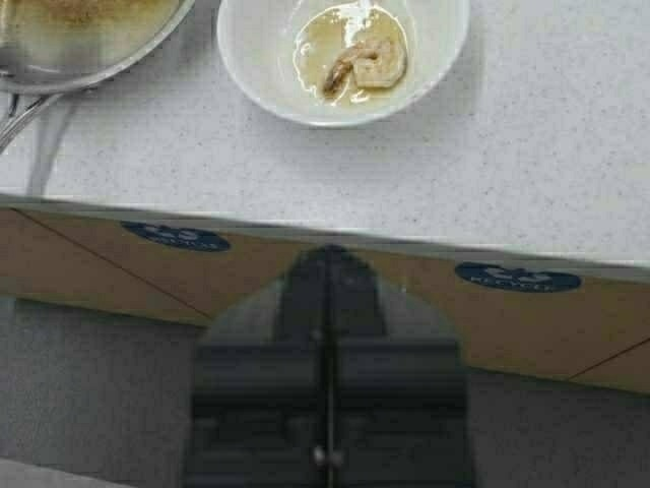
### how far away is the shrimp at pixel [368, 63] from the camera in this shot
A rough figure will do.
41cm

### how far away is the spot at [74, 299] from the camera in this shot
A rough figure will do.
114cm

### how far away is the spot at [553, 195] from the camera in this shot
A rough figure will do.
38cm

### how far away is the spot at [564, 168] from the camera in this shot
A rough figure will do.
38cm

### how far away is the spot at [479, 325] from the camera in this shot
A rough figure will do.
74cm

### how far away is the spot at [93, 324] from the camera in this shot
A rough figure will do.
131cm

